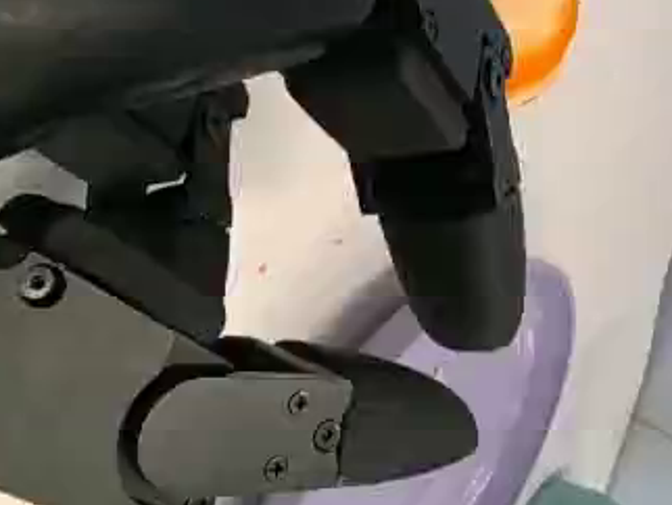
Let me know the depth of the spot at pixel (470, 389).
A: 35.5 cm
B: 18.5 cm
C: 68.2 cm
A: 35.5 cm
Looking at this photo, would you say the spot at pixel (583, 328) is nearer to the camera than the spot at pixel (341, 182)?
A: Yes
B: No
B: No
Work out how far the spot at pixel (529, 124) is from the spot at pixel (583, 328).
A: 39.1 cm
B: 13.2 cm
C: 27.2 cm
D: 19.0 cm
D: 19.0 cm
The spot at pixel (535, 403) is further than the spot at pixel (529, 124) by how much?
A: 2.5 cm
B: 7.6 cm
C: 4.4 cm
B: 7.6 cm
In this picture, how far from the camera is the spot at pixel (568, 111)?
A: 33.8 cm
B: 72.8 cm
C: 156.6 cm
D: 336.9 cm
A: 33.8 cm
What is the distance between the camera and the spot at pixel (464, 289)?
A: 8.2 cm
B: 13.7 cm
B: 13.7 cm
